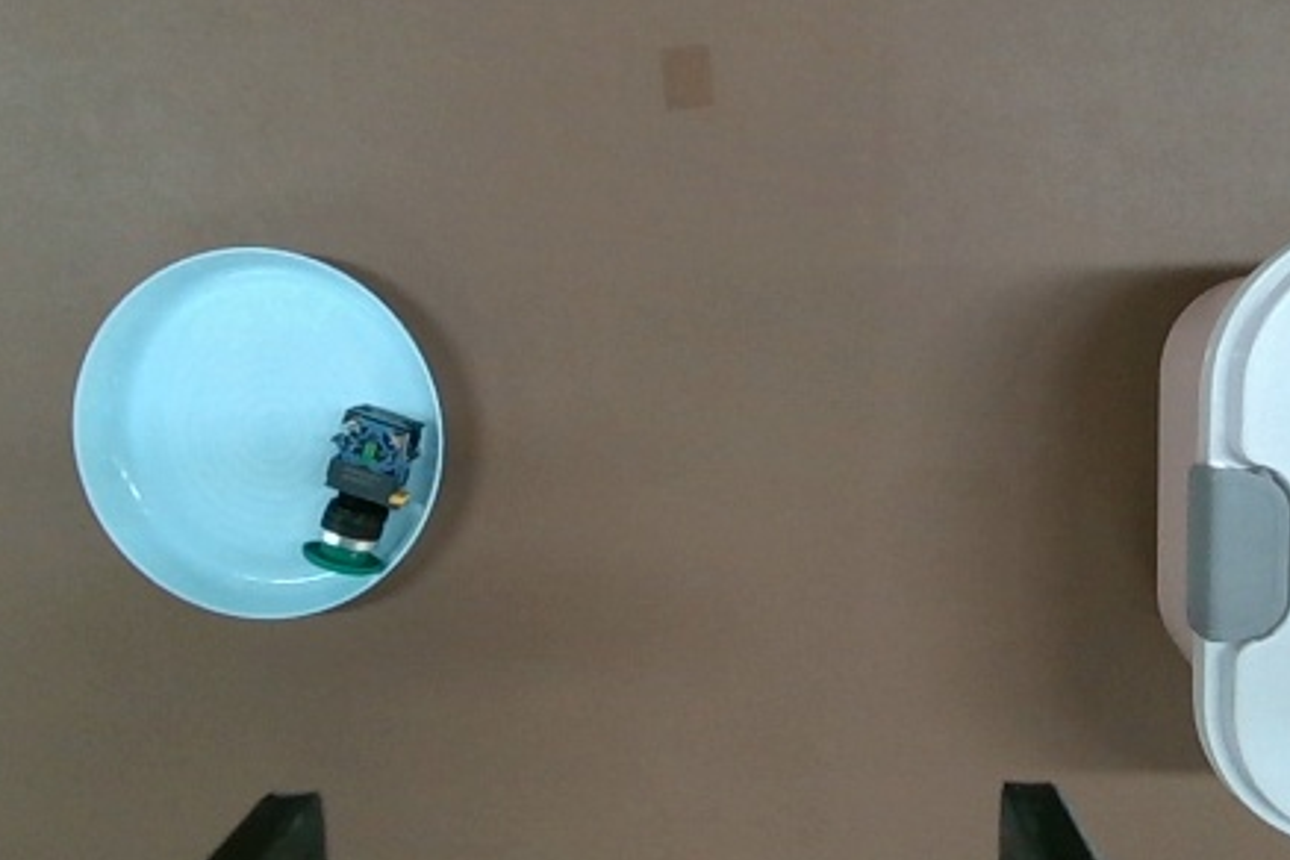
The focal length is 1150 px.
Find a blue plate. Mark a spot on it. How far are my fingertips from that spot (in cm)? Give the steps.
Where the fingertips would meet: at (671, 809), depth ≈ 16.4 cm
Blue plate: at (201, 428), depth ≈ 57.3 cm
Forward = object depth - fingertip depth = 57.3 - 16.4 = 40.9 cm
Right of the fingertips ≈ -26.2 cm
Down from the fingertips ≈ -3.7 cm
Straight-line distance = √(forward² + right² + down²) = √(40.9² + (-26.2)² + (-3.7)²) = 48.7 cm
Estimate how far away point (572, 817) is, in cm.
59.1
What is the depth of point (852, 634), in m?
0.576
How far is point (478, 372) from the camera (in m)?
0.568
